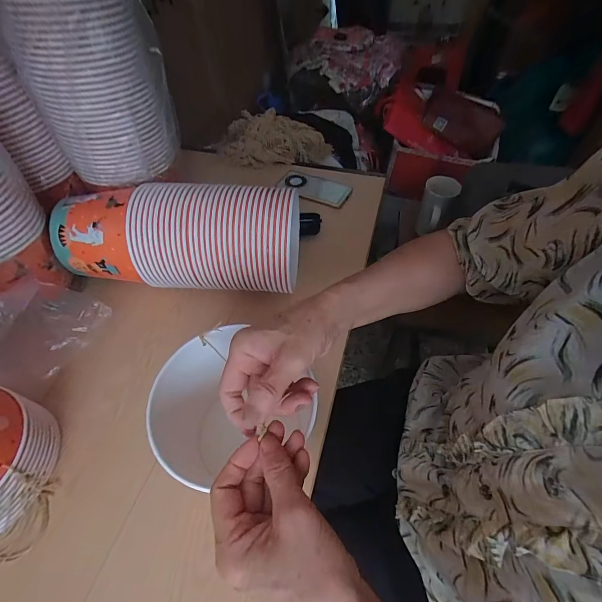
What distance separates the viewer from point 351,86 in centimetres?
129.8

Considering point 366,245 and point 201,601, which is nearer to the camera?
point 201,601

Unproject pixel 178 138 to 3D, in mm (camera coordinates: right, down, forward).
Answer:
(-205, -272, 543)

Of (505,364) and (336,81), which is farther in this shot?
(336,81)

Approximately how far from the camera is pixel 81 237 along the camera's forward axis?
469mm

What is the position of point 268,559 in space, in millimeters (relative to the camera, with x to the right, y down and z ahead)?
(-21, 166, 207)

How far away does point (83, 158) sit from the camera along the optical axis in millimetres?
492

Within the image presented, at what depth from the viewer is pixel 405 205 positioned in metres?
1.335

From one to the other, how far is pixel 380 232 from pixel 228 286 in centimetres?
104.6

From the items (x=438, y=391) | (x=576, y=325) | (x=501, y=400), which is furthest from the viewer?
(x=438, y=391)

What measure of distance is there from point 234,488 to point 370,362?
92.5 cm

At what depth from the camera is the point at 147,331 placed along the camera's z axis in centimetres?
51.3

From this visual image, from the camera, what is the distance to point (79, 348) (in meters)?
0.449

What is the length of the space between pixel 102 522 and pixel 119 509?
0.063ft

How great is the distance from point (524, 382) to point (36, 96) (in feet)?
2.162

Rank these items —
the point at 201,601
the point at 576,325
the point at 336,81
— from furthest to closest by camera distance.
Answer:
the point at 336,81 → the point at 201,601 → the point at 576,325

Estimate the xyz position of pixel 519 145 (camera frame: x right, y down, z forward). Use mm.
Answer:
(980, -695, 1453)

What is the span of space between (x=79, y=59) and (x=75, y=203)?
0.610 ft

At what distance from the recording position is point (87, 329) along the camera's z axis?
1.523ft

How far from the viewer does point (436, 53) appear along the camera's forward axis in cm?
205.8

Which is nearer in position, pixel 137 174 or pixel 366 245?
pixel 137 174

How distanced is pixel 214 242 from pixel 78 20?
0.949ft

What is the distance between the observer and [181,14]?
879 millimetres
